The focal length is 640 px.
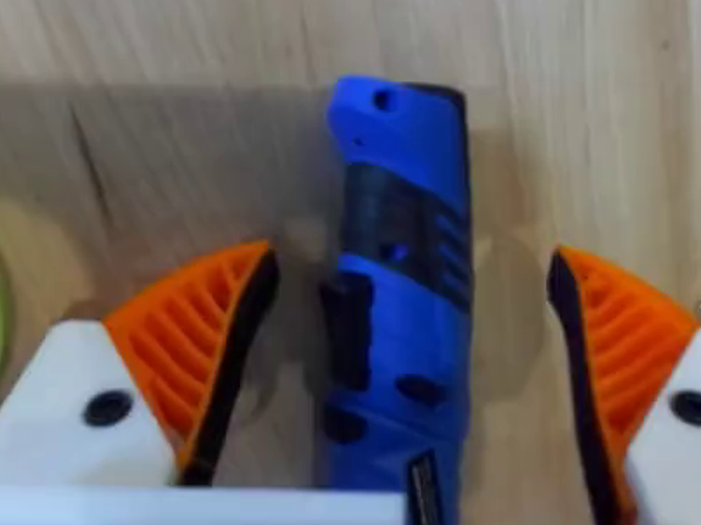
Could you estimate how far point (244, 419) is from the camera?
21.9cm

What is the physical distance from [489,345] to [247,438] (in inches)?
3.91

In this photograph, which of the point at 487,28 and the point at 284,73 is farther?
the point at 487,28

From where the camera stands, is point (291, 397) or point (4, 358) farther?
point (291, 397)

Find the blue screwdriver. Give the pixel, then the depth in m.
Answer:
(397, 252), 0.174 m

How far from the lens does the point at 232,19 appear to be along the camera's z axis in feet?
0.619

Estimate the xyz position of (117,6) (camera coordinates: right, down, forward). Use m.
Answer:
(-0.063, -0.070, 0.177)

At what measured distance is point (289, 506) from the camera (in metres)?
0.108

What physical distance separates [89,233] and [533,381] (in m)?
0.180

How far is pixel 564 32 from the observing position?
0.233m

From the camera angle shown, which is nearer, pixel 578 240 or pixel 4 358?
pixel 4 358

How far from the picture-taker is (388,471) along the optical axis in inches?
7.65

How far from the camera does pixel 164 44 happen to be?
183mm

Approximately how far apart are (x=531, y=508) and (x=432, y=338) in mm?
148

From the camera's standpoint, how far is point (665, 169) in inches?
10.52

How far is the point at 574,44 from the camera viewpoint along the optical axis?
23.6 cm

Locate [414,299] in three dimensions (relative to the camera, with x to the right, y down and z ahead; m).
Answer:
(0.018, 0.010, 0.175)

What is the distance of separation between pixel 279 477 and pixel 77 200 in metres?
0.116
